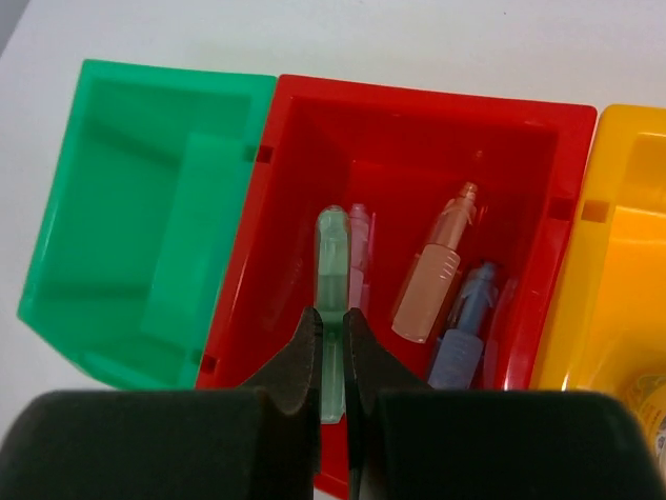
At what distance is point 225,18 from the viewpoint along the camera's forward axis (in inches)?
11.28

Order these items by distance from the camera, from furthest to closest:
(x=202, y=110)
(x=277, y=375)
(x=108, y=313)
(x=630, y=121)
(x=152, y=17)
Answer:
(x=152, y=17) > (x=108, y=313) > (x=202, y=110) > (x=630, y=121) > (x=277, y=375)

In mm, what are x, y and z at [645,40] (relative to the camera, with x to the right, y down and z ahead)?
(148, -99, 193)

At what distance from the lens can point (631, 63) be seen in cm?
19.4

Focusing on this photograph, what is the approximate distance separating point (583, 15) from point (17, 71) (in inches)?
17.13

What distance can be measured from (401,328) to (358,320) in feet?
0.270

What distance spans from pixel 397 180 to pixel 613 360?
0.133 meters

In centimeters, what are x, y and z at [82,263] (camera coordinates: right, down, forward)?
(-14.0, 0.8, 23.1)

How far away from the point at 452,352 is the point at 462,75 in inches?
5.75

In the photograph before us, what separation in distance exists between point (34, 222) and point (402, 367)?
35.7 centimetres

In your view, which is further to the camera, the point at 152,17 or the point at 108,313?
the point at 152,17

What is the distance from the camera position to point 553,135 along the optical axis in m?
0.132

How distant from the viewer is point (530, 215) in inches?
6.07

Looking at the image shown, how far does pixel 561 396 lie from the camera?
33 mm

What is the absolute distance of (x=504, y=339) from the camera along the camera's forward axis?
0.136m

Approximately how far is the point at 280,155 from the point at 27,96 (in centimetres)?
31.8

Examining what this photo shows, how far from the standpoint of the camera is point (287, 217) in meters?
0.184

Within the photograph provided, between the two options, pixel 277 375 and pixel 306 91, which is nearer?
pixel 277 375

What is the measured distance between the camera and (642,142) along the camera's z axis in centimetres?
12.2

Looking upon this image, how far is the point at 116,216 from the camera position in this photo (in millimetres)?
244

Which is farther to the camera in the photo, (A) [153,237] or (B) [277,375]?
(A) [153,237]

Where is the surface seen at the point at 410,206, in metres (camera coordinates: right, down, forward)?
(0.042, -0.023, 0.221)

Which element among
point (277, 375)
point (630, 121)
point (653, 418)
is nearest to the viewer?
point (277, 375)
